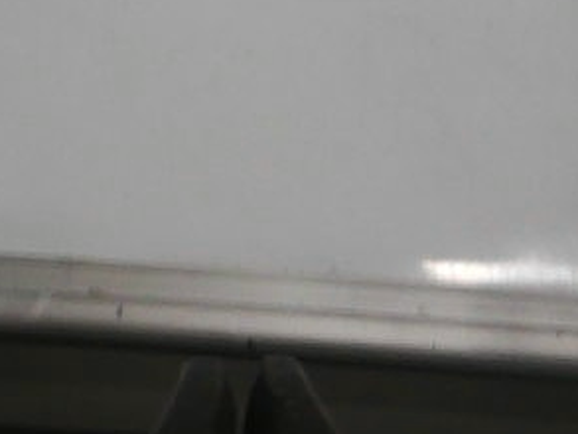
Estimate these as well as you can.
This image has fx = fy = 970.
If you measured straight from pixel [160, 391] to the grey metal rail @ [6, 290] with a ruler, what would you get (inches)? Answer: I'd say 1.9 in.
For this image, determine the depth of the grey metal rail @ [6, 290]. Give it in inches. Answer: 9.8 in.
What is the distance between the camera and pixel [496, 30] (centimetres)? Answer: 25.7 cm.
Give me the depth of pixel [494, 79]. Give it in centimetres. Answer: It's 25.7 cm away.
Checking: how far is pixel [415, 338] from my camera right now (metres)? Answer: That's 0.249 m.
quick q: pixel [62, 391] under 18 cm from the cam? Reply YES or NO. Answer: NO.
